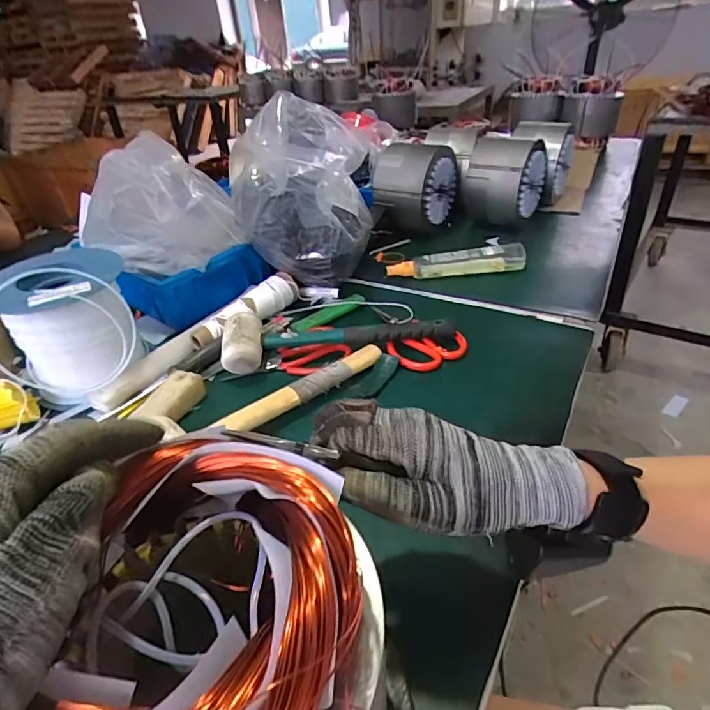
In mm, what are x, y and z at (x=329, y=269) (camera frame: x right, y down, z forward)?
(-36, -124, 680)

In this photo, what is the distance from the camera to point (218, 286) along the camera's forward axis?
69.2 cm

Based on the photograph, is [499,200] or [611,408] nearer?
[499,200]

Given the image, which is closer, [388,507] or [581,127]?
[388,507]

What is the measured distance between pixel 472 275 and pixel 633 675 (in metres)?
0.86

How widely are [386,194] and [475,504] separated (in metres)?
0.71

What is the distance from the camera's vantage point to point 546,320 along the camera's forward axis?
63.4cm

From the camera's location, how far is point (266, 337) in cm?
58.1

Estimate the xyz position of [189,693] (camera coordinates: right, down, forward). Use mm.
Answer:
(-49, 100, 140)

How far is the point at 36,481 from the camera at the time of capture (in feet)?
0.56

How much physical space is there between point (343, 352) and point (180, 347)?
0.21 metres

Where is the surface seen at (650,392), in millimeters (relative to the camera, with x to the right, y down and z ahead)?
(964, 124, 1540)

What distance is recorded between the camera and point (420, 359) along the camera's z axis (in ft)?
1.92

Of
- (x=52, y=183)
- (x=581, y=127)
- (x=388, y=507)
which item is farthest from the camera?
(x=52, y=183)

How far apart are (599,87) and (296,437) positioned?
4.450ft

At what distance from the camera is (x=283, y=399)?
49.9 cm

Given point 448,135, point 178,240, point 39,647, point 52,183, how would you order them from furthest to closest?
point 52,183 > point 448,135 > point 178,240 > point 39,647

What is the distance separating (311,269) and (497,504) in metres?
0.49

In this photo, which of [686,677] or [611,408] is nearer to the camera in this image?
[686,677]

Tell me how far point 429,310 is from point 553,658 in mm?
779

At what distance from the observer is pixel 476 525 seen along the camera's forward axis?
25.7 cm

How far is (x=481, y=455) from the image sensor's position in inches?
10.57

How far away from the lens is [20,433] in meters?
0.53
